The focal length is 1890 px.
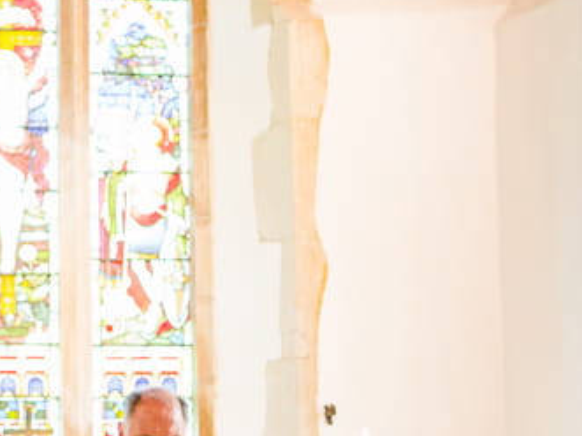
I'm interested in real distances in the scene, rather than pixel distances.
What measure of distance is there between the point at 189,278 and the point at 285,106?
100cm

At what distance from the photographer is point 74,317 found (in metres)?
9.17

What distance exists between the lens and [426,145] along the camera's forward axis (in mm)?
9156

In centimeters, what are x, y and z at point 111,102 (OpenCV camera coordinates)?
(-90, -58, 948)

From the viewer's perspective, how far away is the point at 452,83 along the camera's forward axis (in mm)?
9229

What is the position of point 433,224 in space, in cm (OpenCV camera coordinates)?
(67, 3, 912)

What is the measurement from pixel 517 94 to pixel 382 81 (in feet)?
2.09

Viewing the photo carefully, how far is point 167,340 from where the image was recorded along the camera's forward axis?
30.6 feet

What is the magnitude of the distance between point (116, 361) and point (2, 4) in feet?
6.14

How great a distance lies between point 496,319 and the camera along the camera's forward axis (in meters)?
9.12

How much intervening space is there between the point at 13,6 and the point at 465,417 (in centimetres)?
301

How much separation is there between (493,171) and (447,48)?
24.8 inches

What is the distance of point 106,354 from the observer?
925cm

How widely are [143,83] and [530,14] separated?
1.94 metres

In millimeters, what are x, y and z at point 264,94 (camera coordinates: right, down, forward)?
(-131, -605, 9316)

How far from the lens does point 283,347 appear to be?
906cm

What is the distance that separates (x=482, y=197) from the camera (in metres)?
9.18

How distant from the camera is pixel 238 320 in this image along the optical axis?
9.22 meters
